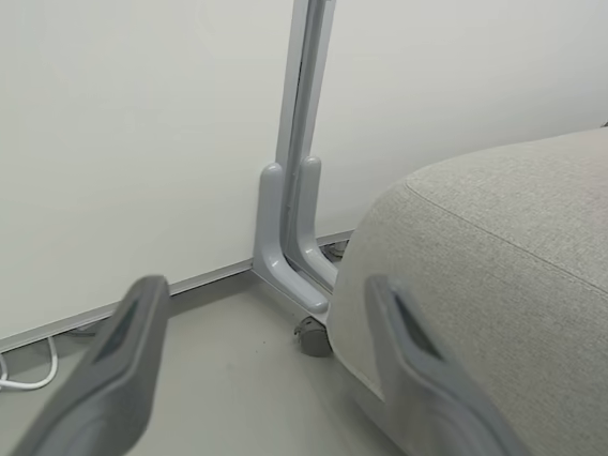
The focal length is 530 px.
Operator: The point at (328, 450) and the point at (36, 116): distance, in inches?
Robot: 20.1
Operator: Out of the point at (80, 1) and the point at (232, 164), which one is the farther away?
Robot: point at (232, 164)
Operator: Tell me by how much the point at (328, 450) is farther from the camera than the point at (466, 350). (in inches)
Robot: 7.0
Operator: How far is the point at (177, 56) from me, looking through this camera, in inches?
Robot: 24.1
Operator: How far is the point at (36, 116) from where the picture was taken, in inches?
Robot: 21.1
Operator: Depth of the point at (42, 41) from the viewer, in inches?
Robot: 20.1
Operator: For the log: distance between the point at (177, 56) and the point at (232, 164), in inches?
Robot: 6.9
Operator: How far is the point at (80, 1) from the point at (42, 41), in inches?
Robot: 2.2
